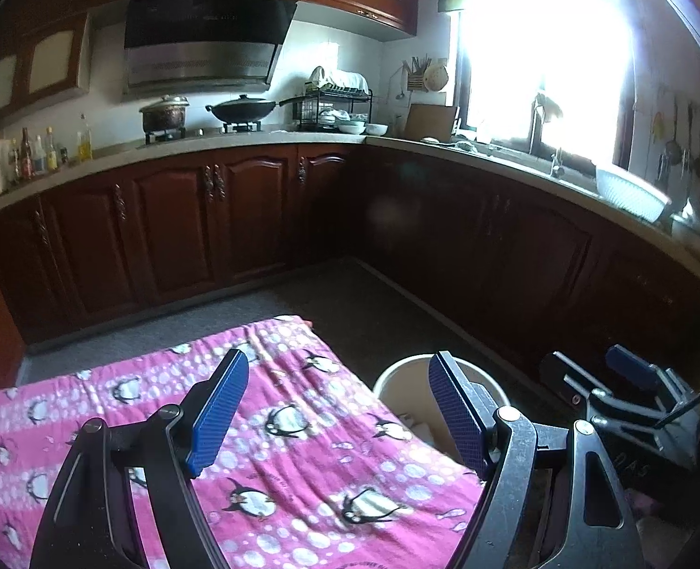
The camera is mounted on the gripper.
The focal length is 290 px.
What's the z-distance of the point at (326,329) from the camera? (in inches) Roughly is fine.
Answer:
51 inches
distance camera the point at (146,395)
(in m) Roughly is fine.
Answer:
0.30 metres
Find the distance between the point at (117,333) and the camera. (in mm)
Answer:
1015 millimetres
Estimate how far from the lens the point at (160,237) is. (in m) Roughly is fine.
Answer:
1.02 metres
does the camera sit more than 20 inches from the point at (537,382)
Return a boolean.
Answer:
True
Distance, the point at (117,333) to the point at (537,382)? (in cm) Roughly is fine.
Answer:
187 centimetres
